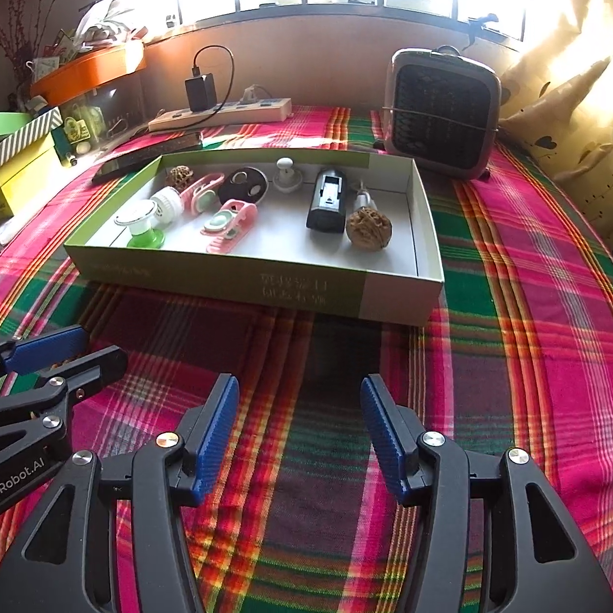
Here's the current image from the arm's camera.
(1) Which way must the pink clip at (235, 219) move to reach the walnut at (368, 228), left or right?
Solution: right
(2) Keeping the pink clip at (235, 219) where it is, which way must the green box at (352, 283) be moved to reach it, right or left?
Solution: left
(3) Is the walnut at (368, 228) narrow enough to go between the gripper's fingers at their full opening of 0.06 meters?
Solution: yes
